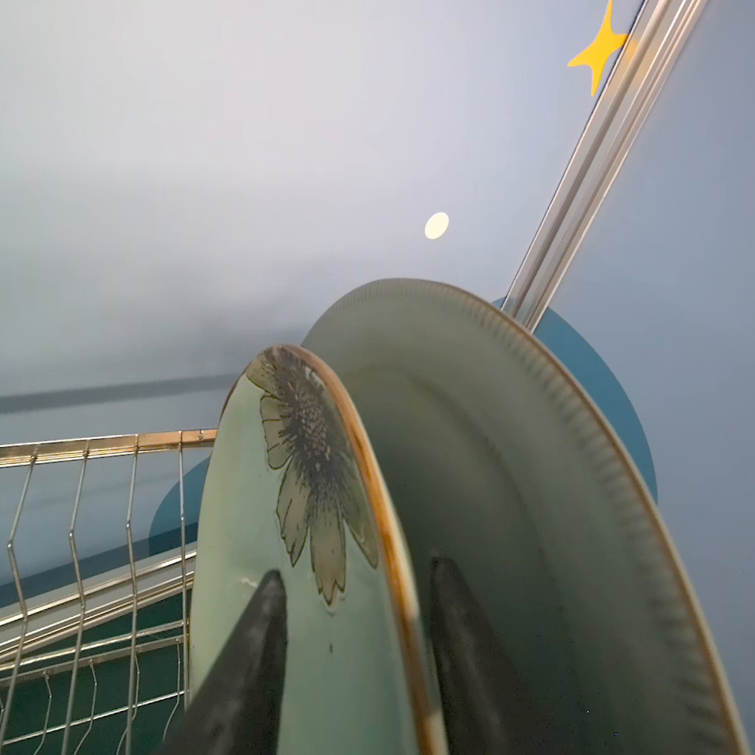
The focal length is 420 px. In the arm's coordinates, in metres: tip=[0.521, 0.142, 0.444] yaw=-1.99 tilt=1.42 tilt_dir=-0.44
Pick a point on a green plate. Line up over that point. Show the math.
Green plate: pixel (516, 486)
Where the gripper would land: (341, 587)
Error right in the image ≈ 0.038 m
Error up in the image ≈ 0.016 m
Image right, in the arm's axes = (cos(yaw), sin(yaw)) = (cos(-1.99), sin(-1.99)) = (-0.407, -0.913)
Image up, in the arm's axes = (-sin(yaw), cos(yaw)) = (0.913, -0.407)
Move = error right · image right + error up · image up = 0.038 · (-0.407, -0.913) + 0.016 · (0.913, -0.407) = (-0.001, -0.041) m
New position = tip + move = (0.521, 0.142) + (-0.001, -0.041) = (0.520, 0.101) m
Length of the move = √((-0.001)² + (-0.041)²) = 0.041 m
Lined up before moving (within 0.02 m)? 0.041 ≥ 0.02, so no
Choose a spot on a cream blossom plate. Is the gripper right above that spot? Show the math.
Cream blossom plate: pixel (299, 514)
Where the gripper would land: (341, 587)
Error right in the image ≈ -0.008 m
Error up in the image ≈ 0.043 m
Image right, in the arm's axes = (cos(yaw), sin(yaw)) = (cos(-1.99), sin(-1.99)) = (-0.407, -0.913)
Image up, in the arm's axes = (-sin(yaw), cos(yaw)) = (0.913, -0.407)
Move = error right · image right + error up · image up = -0.008 · (-0.407, -0.913) + 0.043 · (0.913, -0.407) = (0.043, -0.010) m
New position = tip + move = (0.521, 0.142) + (0.043, -0.010) = (0.564, 0.132) m
Length of the move = √(0.043² + (-0.010)²) = 0.044 m
Lined up (within 0.02 m)? 0.044 ≥ 0.02, so no
